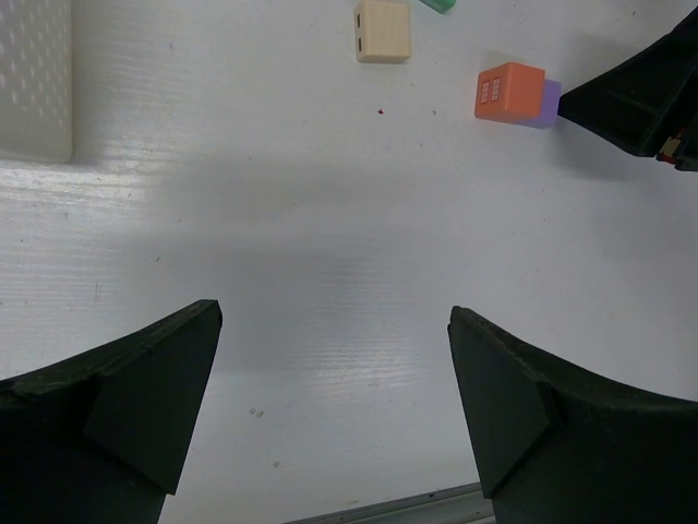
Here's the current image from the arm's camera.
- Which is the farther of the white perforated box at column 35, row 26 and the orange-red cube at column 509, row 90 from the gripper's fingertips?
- The orange-red cube
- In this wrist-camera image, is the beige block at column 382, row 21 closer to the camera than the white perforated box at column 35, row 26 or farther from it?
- Farther
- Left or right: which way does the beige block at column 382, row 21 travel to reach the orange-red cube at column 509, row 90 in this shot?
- Right
